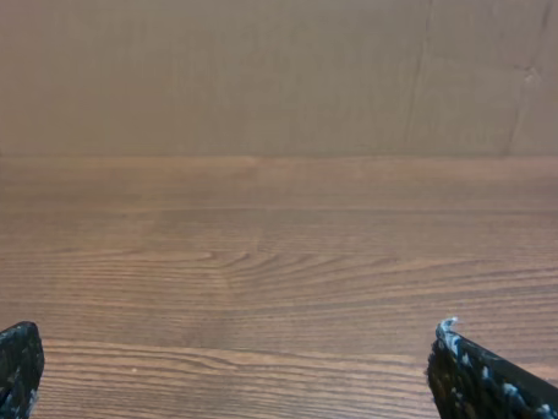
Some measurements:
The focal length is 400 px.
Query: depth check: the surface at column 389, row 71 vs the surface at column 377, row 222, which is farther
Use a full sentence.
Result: Of the two, the surface at column 389, row 71 and the surface at column 377, row 222, the farther is the surface at column 389, row 71.
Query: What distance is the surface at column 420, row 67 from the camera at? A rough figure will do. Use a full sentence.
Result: Looking through the camera, the surface at column 420, row 67 is about 0.56m away.
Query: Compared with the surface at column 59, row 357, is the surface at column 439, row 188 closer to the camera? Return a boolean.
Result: false
